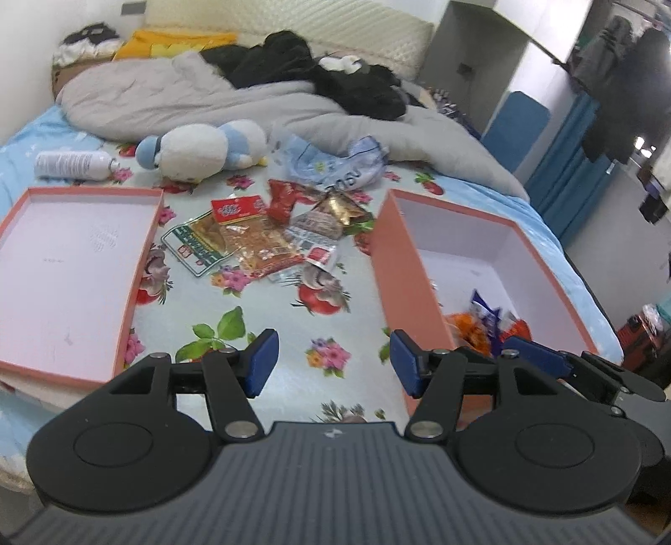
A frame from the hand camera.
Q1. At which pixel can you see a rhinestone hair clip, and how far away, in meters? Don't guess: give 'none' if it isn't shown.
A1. none

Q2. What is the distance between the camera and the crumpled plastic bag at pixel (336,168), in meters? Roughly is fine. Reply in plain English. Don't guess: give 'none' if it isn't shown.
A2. Around 0.65 metres.

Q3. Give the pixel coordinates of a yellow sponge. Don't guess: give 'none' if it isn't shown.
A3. none

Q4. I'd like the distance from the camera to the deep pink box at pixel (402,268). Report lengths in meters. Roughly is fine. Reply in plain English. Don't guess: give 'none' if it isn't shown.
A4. About 0.42 metres.

